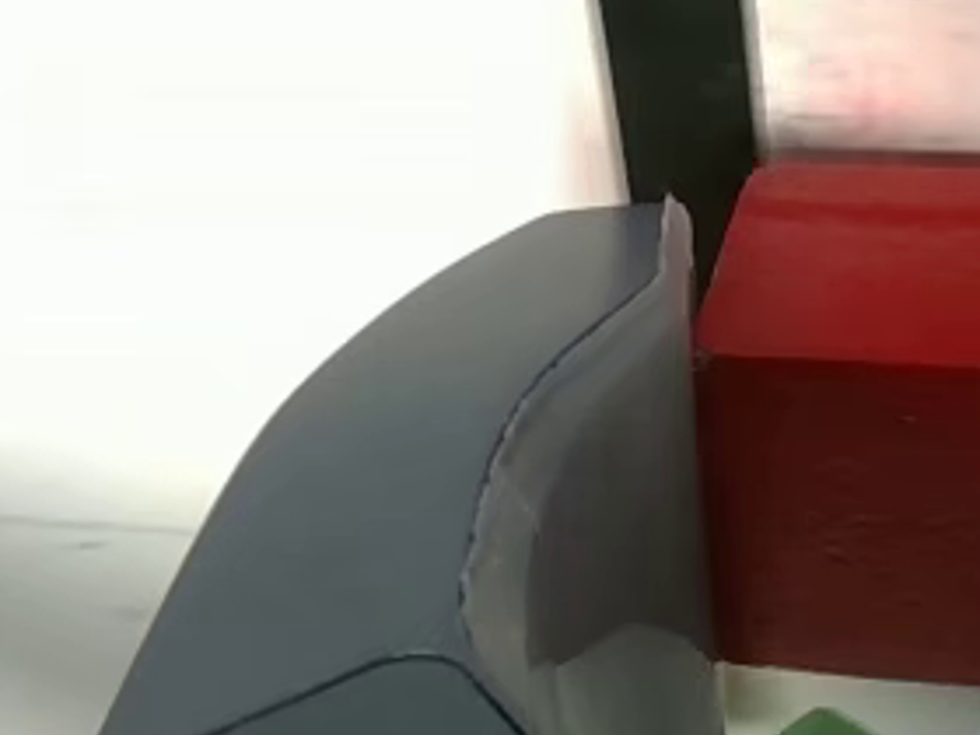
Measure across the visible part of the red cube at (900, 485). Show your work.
Physical span ≈ 5.7 cm
Opposite edges: (883, 678), (930, 159)
Span in pixels = √((930 − 883)² + (678 − 159)²) = 521 px
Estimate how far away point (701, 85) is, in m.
0.160
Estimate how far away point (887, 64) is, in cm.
15.4
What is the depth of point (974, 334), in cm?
12.2
